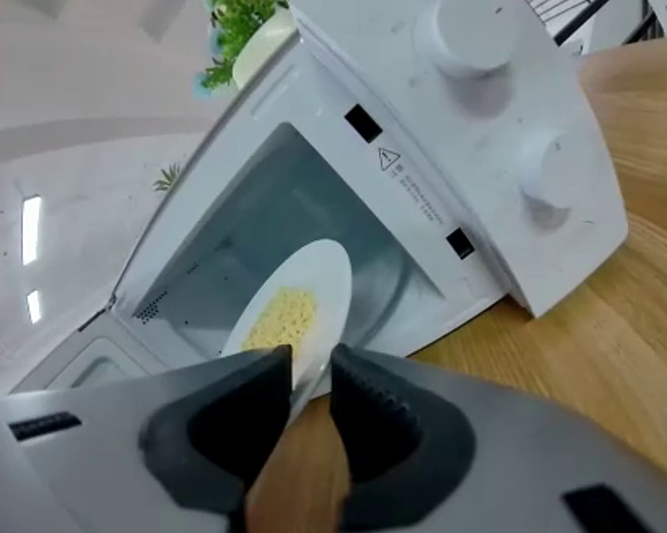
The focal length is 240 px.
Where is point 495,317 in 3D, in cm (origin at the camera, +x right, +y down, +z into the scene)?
(13.5, 4.6, 18.9)

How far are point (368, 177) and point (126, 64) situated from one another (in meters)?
2.674

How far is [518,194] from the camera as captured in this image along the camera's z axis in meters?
0.108

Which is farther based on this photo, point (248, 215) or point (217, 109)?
point (217, 109)

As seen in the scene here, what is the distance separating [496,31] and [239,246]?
1.577 ft

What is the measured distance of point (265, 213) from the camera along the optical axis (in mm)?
431

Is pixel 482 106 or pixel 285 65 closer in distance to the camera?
pixel 482 106

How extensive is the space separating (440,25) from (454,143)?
5.4cm

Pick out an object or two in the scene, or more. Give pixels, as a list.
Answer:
- plate (319, 273)

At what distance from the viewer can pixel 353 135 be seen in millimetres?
132

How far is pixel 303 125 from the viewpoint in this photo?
131 millimetres

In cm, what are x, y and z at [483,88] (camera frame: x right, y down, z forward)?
(7.0, -7.6, 8.3)

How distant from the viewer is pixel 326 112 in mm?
126

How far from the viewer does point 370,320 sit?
0.764 ft

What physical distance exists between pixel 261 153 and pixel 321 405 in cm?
25.9

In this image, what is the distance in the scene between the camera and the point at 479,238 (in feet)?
0.468

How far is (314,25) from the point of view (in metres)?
0.081

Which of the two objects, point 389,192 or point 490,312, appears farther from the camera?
point 490,312
